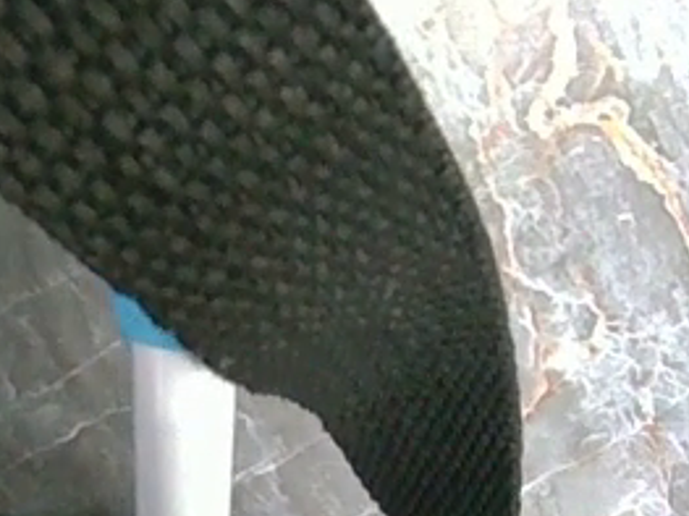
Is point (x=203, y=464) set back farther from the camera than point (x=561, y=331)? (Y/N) N
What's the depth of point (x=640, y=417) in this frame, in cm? 15.9 centimetres
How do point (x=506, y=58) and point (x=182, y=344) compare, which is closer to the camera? point (x=182, y=344)
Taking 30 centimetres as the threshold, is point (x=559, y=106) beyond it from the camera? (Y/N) N
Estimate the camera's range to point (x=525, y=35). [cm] 12.9 centimetres
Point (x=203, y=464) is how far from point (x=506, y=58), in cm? 6.0 centimetres
